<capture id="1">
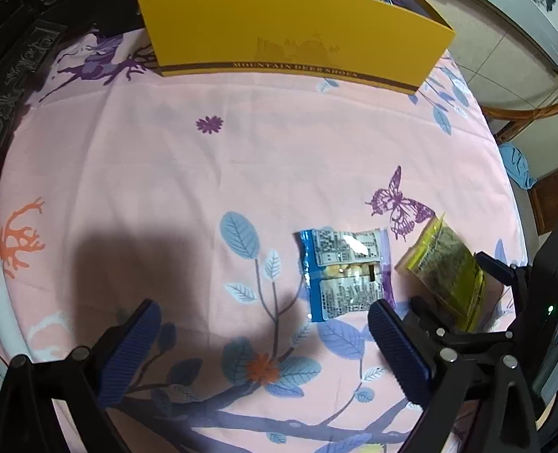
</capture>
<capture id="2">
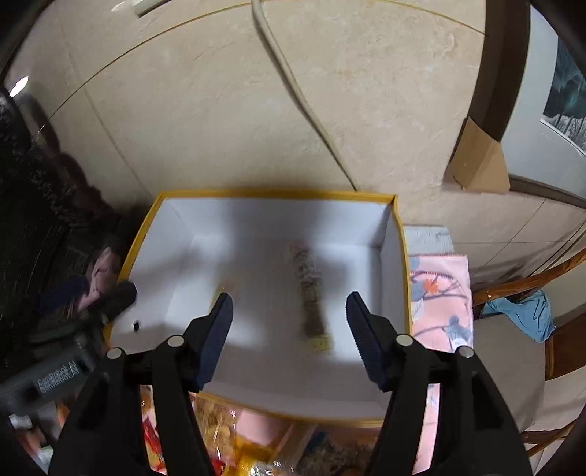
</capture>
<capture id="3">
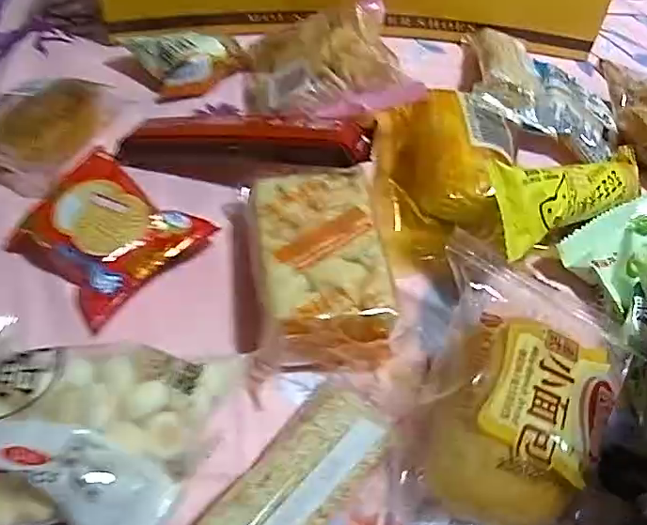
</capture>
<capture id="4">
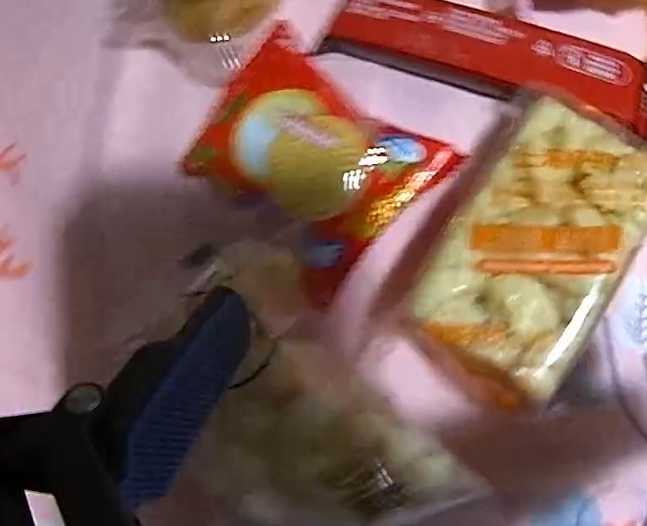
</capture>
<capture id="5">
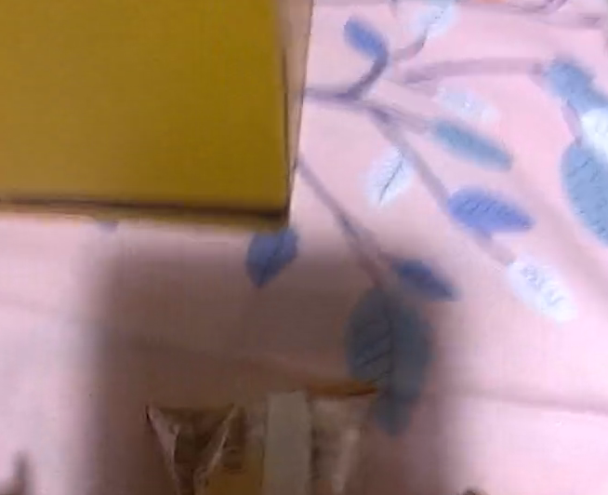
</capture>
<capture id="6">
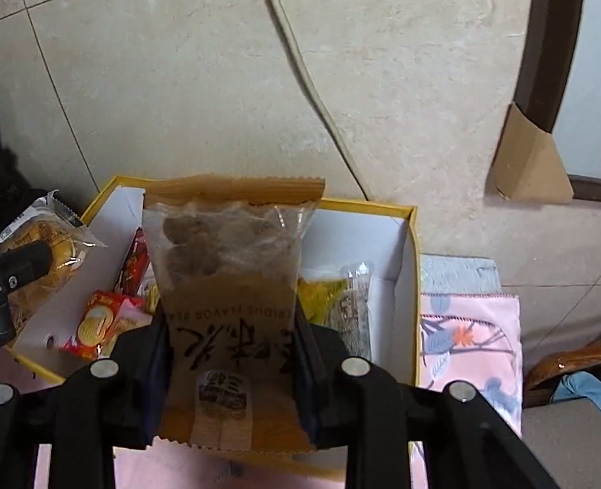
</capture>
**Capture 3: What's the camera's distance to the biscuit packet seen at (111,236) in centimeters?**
21.8 centimeters

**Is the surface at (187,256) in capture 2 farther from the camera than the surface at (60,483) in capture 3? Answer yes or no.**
yes

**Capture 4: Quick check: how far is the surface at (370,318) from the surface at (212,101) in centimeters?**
10.0 centimeters

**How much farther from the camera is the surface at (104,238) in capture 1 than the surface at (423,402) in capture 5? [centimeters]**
3.0 centimeters

